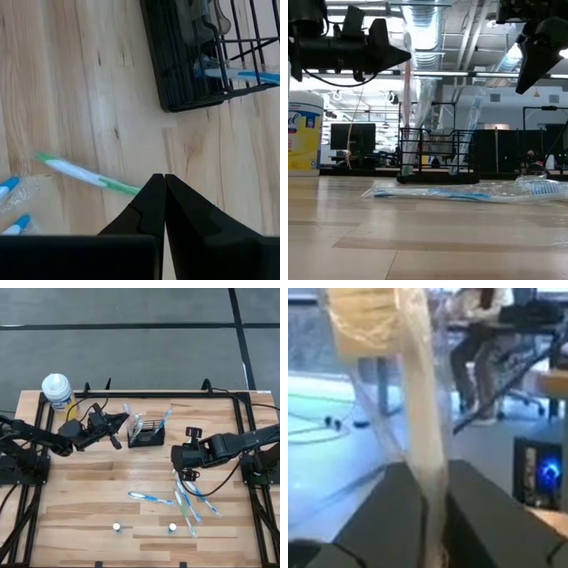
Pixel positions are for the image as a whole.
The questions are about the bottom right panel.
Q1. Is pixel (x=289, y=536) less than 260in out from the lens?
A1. Yep.

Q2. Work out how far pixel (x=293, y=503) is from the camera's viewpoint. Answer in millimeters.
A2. Around 3188mm.

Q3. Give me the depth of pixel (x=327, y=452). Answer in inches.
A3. Around 158.4in.

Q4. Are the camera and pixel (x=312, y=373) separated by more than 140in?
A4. Yep.

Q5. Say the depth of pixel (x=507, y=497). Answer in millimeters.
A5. Around 92mm.

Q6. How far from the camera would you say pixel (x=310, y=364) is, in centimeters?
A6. Around 536.5cm.

